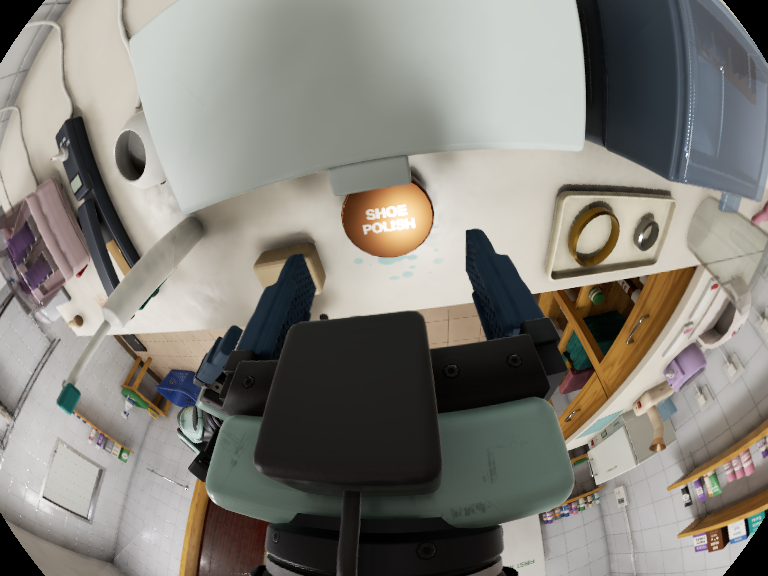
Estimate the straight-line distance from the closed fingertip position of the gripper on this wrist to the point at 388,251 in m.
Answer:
0.07

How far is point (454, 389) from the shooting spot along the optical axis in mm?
62

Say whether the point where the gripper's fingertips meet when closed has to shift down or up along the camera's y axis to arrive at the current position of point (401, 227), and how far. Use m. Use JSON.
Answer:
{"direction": "up", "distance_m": 0.032}

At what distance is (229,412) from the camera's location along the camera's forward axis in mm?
67

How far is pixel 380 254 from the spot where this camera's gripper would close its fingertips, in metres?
0.07

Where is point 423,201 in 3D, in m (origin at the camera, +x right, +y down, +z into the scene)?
(0.030, -0.066, 0.194)

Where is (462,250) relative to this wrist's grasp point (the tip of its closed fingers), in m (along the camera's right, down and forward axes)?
(0.074, -0.019, 0.089)

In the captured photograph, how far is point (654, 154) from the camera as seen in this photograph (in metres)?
0.08

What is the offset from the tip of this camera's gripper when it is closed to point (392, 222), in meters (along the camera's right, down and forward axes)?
(0.006, -0.035, 0.048)

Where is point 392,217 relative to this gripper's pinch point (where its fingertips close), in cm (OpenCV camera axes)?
(0.6, -3.8, 4.6)

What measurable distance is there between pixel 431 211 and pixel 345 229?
0.07 metres

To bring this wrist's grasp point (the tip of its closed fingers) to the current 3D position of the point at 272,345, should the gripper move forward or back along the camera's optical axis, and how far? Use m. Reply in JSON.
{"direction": "back", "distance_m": 0.056}

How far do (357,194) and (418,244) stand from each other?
0.07 meters

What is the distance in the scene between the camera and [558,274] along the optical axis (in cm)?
25.4

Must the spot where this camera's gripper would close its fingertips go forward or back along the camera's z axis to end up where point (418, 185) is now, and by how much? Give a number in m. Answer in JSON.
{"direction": "forward", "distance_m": 0.029}

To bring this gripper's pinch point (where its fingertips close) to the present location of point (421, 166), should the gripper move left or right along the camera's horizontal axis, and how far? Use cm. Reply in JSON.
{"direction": "right", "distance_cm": 2.9}

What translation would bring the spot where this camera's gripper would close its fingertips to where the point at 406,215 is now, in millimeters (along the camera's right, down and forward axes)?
(16, -40, 45)

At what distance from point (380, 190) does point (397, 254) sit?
5.8 centimetres

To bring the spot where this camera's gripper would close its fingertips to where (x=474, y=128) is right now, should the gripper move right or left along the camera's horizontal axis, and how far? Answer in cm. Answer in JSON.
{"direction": "right", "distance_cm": 4.1}

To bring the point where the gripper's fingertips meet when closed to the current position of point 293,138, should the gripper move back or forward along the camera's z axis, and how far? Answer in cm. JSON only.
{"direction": "back", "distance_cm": 5.1}
